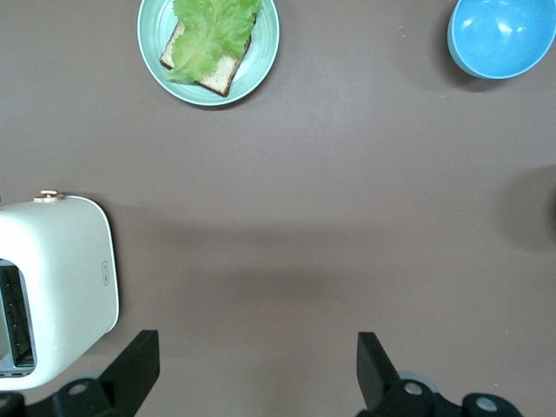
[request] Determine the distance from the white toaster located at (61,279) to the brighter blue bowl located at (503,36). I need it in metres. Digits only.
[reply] 0.670
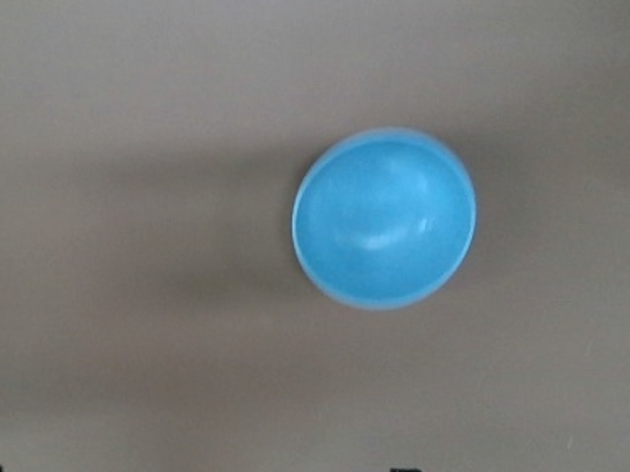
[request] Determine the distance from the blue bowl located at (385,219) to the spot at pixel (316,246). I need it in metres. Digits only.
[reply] 0.060
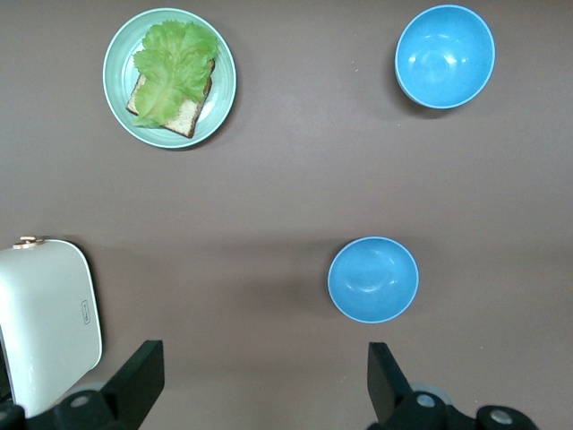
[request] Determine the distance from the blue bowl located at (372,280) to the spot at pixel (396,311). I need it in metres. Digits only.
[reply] 0.059
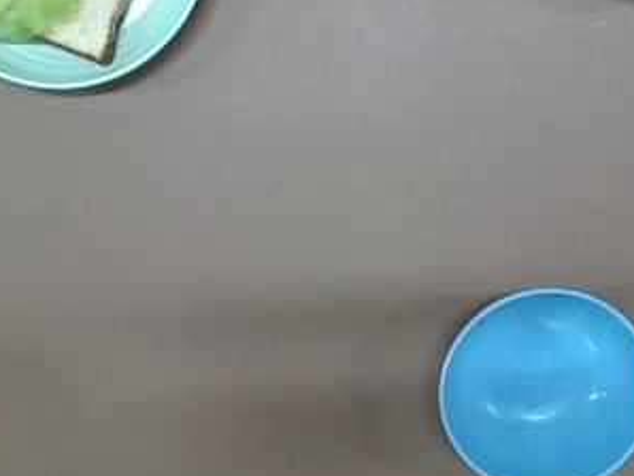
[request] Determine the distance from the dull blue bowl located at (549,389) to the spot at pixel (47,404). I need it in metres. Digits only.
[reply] 0.348
